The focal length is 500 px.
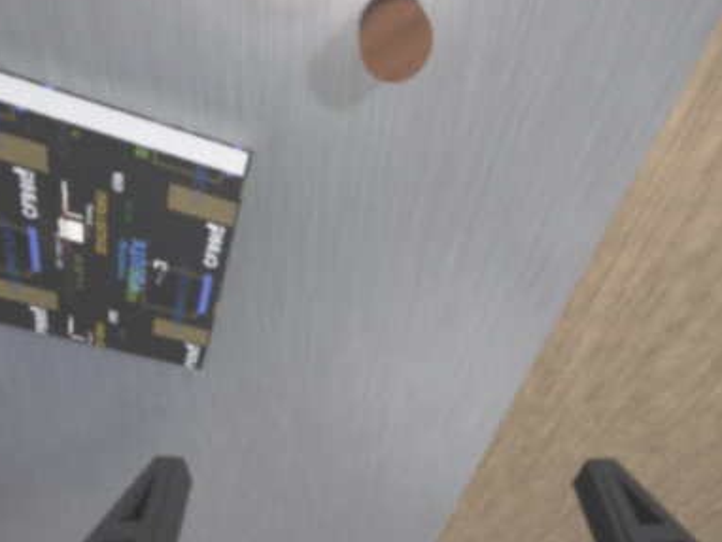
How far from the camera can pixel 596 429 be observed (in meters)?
1.515

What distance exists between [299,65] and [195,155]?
2.57 inches

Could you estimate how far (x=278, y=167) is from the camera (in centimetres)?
27.4

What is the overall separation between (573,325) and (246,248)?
113.4 centimetres

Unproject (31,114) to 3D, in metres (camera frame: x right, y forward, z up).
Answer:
(-0.148, 0.224, 0.069)

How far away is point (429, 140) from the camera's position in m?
0.268

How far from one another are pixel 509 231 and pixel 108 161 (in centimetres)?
21.8

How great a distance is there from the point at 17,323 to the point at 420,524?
1.423ft

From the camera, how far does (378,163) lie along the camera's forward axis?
0.275 m

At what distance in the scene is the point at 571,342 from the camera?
4.238ft

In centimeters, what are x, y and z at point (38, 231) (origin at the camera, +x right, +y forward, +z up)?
(-17.2, 25.9, 2.0)

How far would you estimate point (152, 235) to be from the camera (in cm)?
26.2

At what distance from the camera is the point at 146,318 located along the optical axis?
296 millimetres

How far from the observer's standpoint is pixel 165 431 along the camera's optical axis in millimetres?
414

